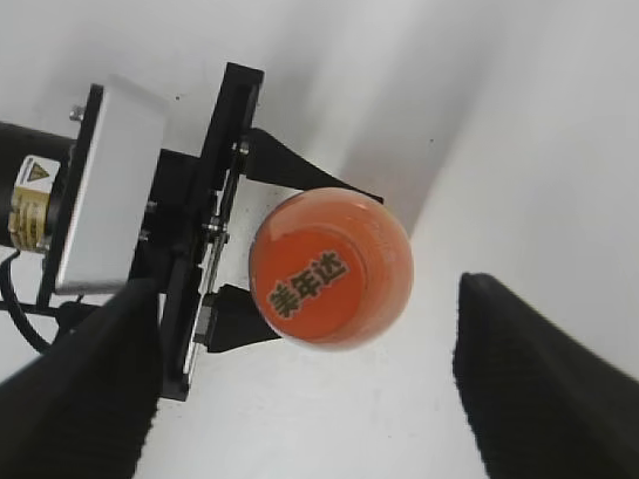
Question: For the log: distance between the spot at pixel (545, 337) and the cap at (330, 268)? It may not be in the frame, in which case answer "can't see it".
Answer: Around 7.0 centimeters.

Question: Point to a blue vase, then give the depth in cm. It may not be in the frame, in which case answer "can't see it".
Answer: can't see it

